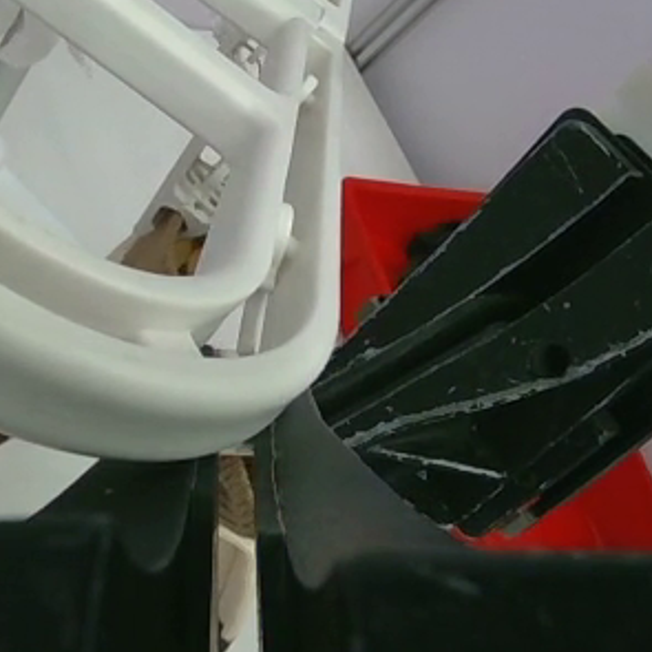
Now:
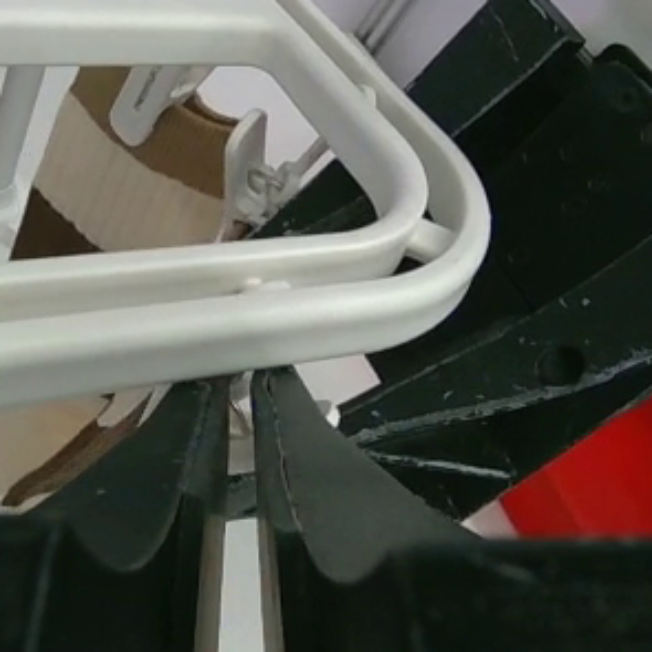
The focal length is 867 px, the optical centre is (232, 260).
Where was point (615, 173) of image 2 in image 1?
moved
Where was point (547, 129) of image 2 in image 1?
moved
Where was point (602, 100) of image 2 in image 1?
moved
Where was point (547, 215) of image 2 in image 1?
moved
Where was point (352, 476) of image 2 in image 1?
on the gripper
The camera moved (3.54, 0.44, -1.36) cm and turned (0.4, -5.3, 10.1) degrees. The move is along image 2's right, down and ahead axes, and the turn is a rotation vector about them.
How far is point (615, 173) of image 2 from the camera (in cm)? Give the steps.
Same point in image 1: it moved, so can't triangulate
Depth by eye ≈ 18.2 cm
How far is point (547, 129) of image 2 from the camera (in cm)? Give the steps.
Same point in image 1: it moved, so can't triangulate
Depth by eye ≈ 19.3 cm
